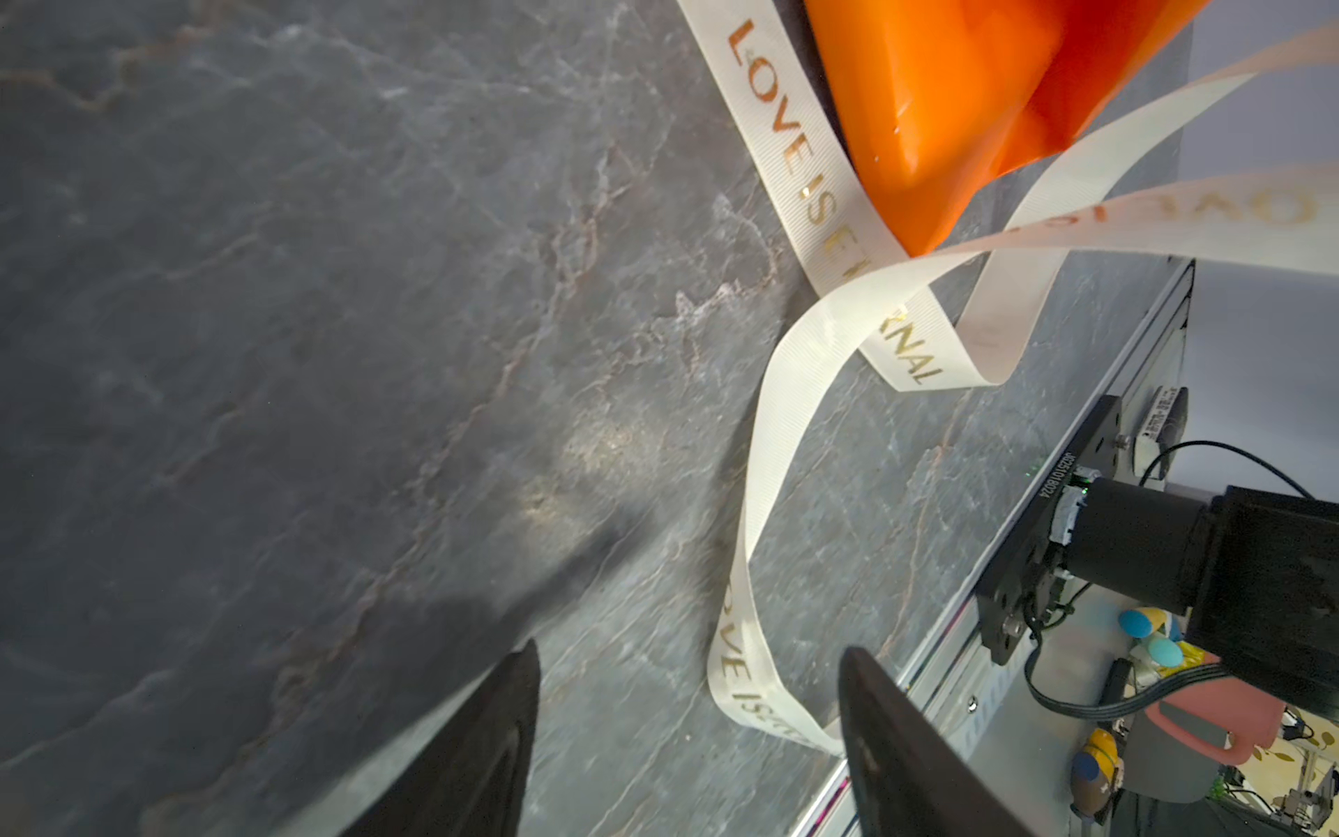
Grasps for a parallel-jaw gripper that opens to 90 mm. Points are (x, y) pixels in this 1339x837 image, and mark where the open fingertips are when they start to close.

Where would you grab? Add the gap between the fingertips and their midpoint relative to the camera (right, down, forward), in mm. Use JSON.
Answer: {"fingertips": [[703, 695], [771, 633]], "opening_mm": 29, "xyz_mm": [19, 72, 145]}

